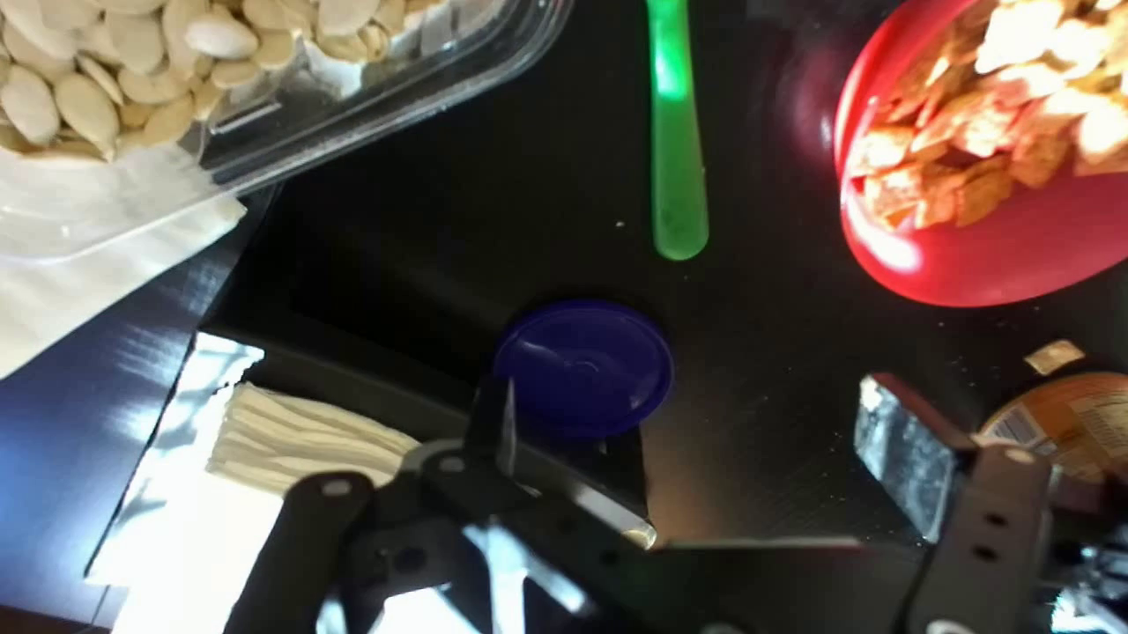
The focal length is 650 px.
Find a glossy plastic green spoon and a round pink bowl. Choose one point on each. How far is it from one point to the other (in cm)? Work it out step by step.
Glossy plastic green spoon: pixel (679, 167), depth ≈ 24.9 cm
Round pink bowl: pixel (983, 263), depth ≈ 25.7 cm
Offset in the image plane ≈ 12.7 cm
Depth offset = 25.7 − 24.9 = 0.8 cm
Total distance = √(offset in the image plane² + depth offset²) = √(12.7² + 0.8²) = 12.7 cm
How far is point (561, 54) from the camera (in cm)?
22.5
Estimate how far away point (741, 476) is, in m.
0.38
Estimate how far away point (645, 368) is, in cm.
31.9
